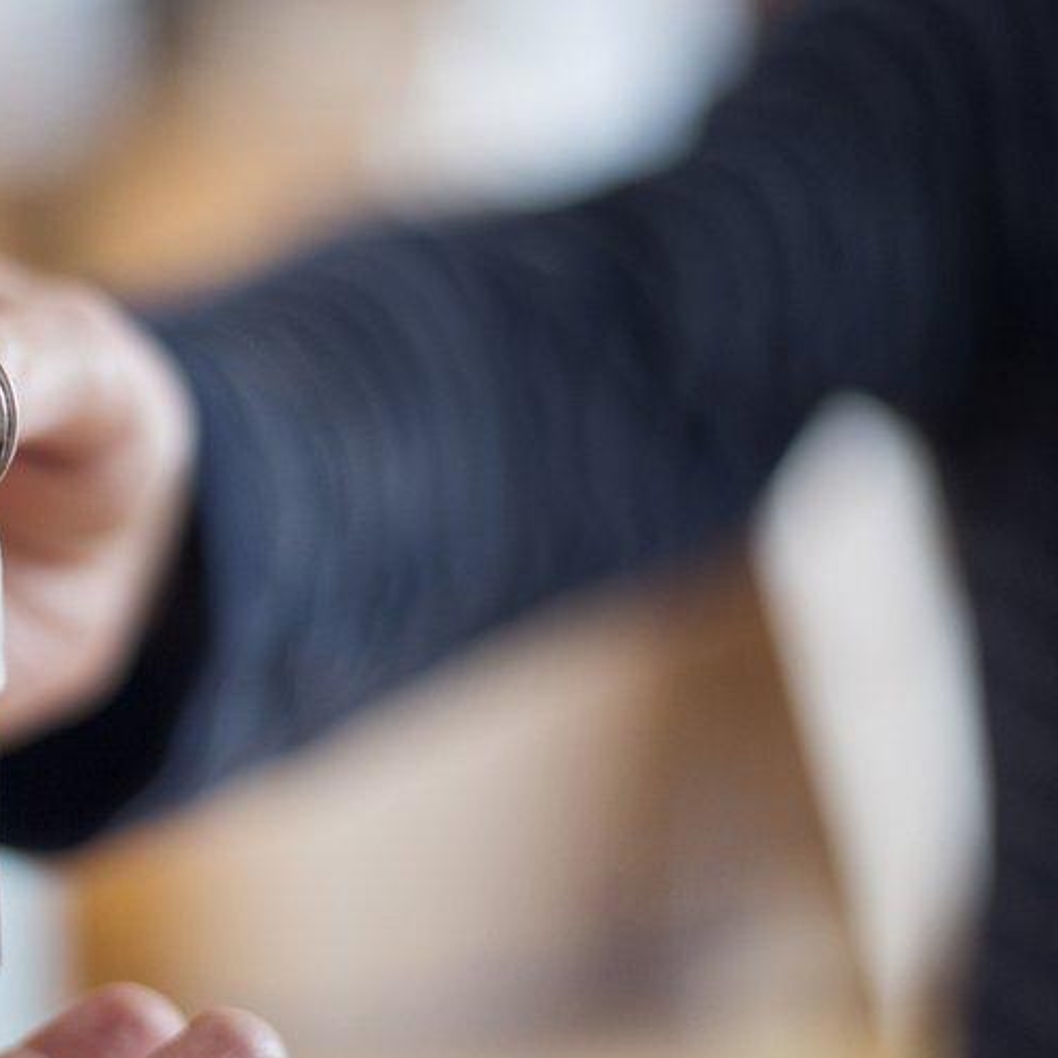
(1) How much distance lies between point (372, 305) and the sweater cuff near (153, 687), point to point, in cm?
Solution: 12.1 cm
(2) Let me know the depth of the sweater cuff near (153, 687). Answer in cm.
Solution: 68.1 cm
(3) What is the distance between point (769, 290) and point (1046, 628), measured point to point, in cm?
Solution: 10.3 cm
